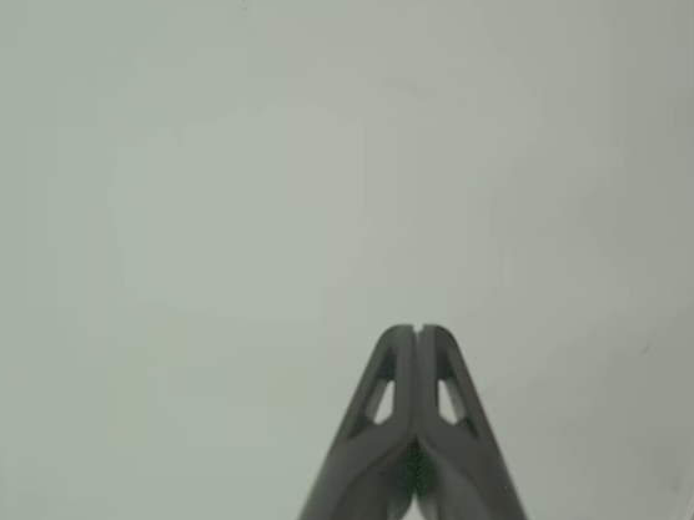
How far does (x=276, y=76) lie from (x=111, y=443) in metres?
0.452

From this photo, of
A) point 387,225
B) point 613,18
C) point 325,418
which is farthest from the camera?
point 325,418

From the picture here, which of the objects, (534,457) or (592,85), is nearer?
(592,85)

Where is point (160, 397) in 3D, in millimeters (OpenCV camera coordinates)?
(-202, 149, 680)

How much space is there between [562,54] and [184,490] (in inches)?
24.77

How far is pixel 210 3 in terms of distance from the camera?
51.1 centimetres

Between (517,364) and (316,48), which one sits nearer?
(316,48)

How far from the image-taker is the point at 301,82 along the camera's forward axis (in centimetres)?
53.2

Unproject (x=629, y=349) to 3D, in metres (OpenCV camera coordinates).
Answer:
(0.303, 0.097, 0.627)

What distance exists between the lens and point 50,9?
0.520 meters

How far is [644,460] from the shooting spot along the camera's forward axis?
2.270 feet

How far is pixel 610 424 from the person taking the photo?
2.200ft

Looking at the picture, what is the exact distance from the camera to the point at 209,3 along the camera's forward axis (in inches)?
20.12

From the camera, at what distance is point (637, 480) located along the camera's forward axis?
2.317 ft

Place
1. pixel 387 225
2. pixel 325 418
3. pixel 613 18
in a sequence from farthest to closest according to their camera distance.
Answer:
1. pixel 325 418
2. pixel 387 225
3. pixel 613 18

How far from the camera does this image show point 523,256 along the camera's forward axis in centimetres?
58.7

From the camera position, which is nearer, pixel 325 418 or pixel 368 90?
pixel 368 90

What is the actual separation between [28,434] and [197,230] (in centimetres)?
33.1

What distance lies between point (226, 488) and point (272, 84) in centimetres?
47.2

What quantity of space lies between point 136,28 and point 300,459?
46.9cm

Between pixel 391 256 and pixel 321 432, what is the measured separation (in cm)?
23.2

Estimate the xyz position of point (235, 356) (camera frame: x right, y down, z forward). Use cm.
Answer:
(-11.7, 10.1, 65.2)

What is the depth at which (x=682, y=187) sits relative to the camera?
549mm
